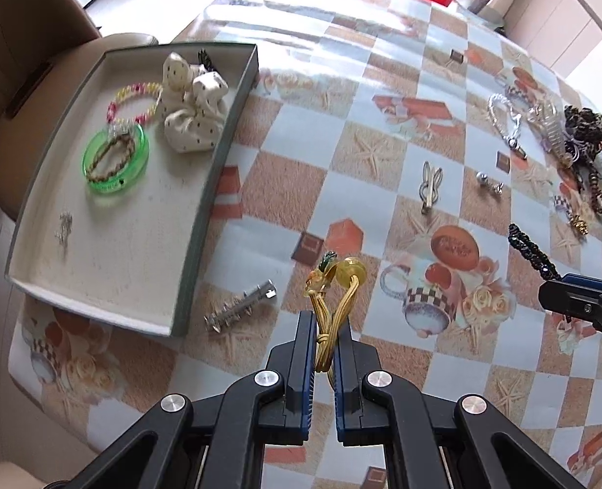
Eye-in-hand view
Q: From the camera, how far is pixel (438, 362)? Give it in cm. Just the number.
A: 22.2
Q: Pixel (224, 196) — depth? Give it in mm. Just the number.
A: 255
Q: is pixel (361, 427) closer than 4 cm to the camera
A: No
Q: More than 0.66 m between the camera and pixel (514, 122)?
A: No
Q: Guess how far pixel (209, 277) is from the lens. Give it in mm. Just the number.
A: 236
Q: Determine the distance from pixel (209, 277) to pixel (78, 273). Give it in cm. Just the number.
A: 13.5
